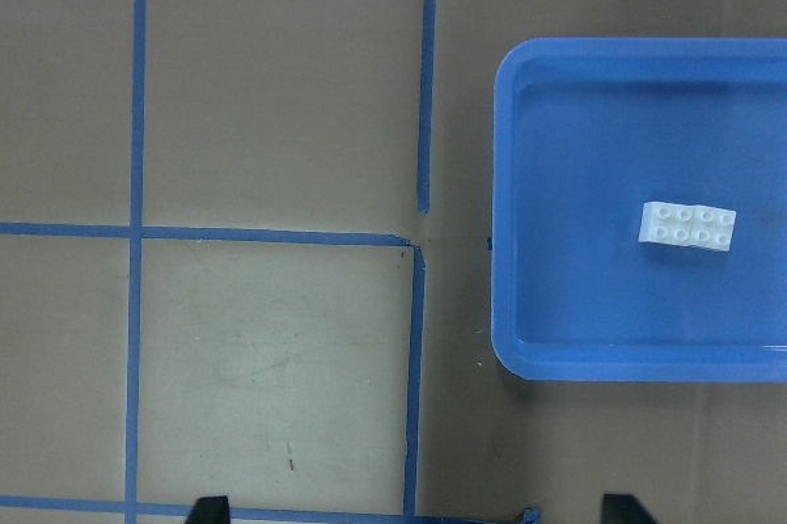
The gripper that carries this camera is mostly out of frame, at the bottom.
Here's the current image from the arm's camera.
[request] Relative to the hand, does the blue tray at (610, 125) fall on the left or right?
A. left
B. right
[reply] B. right
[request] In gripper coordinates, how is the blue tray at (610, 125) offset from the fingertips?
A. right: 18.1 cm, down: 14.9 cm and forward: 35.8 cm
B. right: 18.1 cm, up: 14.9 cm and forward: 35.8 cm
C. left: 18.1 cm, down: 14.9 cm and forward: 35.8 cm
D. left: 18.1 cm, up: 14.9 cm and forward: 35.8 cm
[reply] B. right: 18.1 cm, up: 14.9 cm and forward: 35.8 cm
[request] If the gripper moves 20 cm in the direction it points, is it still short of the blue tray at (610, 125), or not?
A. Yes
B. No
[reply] A. Yes
